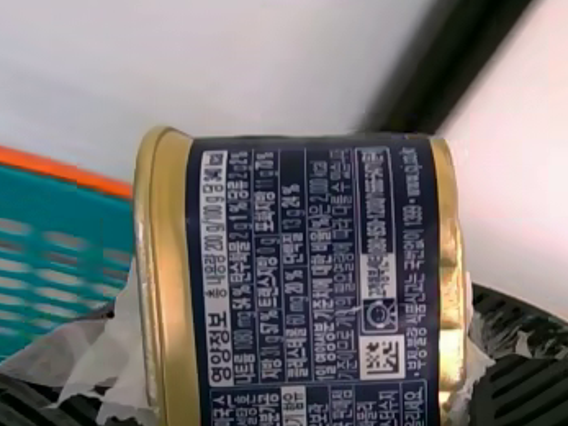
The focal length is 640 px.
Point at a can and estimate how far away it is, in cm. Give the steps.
Location: (302, 259)
Edge pixels: (152, 405), (462, 378)
Span in pixels = sqrt((462 - 152)**2 + (405 - 378)**2) = 311 px
Actual span ~ 4.6 cm
Distance from the camera = focal length * actual span / span in pixels = 640 * 4.6 / 311 = 9.5 cm
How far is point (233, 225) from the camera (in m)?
0.093
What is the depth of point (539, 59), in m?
0.421
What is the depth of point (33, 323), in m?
0.446
